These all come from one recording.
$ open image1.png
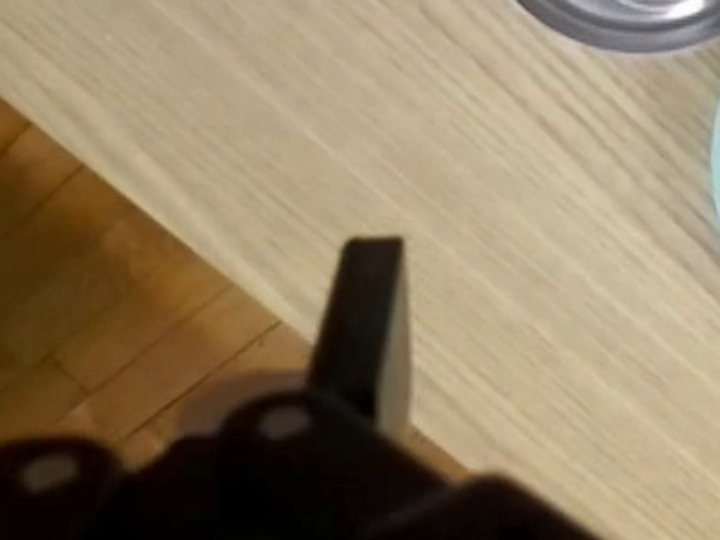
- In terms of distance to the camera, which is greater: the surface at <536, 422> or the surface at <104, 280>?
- The surface at <104, 280>
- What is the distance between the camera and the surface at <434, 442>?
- Roughly 38.5 centimeters
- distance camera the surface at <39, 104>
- Roughly 36.0 centimeters
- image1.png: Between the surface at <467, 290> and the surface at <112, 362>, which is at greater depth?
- The surface at <112, 362>
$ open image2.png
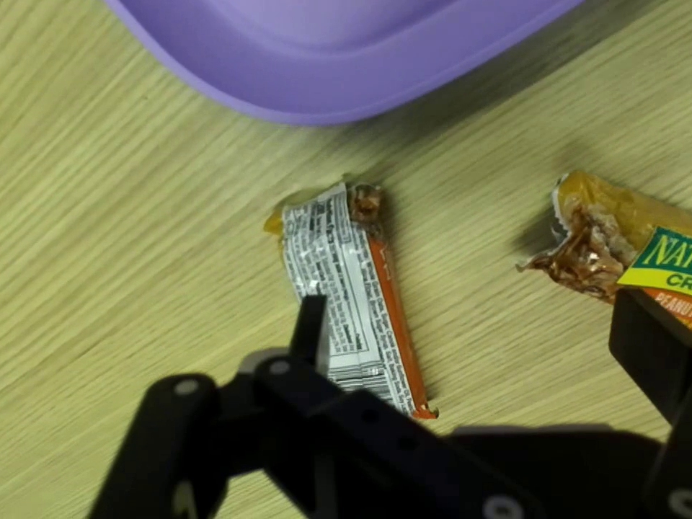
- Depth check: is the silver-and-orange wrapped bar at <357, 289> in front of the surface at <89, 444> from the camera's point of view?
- Yes
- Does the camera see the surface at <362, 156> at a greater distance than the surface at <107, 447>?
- No
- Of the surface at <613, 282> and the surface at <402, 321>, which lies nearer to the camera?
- The surface at <613, 282>
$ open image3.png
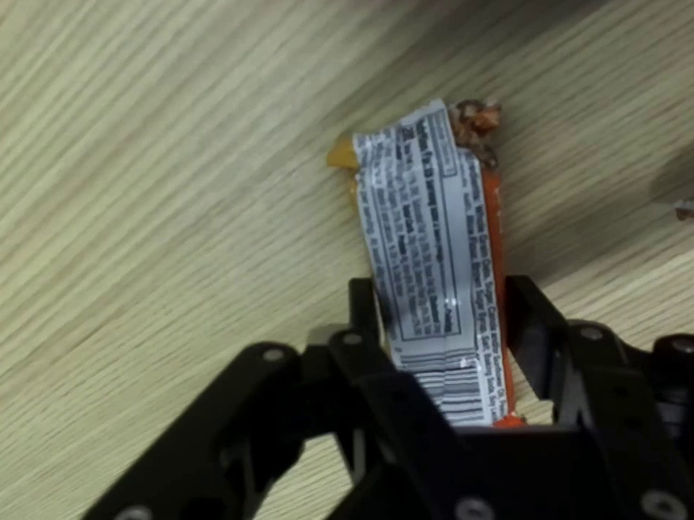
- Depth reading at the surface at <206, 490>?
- Roughly 8.4 centimeters
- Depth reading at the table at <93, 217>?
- Roughly 18.9 centimeters
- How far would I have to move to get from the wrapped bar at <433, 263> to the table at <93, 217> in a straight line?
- Roughly 12.2 centimeters
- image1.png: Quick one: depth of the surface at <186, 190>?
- Roughly 36.0 centimeters
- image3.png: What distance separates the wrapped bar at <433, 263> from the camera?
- Roughly 15.0 centimeters
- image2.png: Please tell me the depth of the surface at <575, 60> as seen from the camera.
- Roughly 17.7 centimeters
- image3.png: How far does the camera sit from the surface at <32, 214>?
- Roughly 19.1 centimeters
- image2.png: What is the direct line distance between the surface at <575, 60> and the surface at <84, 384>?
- Roughly 27.9 centimeters
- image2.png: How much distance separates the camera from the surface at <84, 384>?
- Roughly 28.9 centimeters
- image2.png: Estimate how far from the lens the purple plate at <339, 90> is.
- Roughly 18.3 centimeters
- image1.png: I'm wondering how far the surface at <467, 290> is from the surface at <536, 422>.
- Roughly 4.4 centimeters
